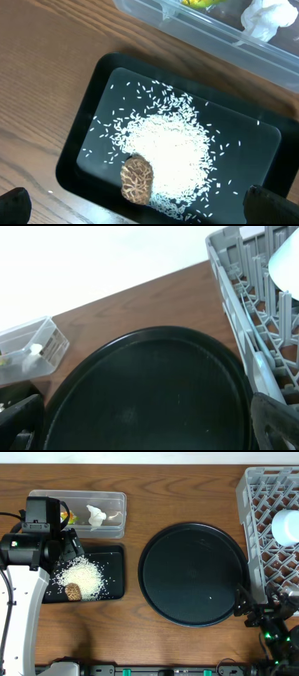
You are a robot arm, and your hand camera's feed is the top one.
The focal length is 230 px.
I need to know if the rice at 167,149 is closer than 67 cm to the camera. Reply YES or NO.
YES
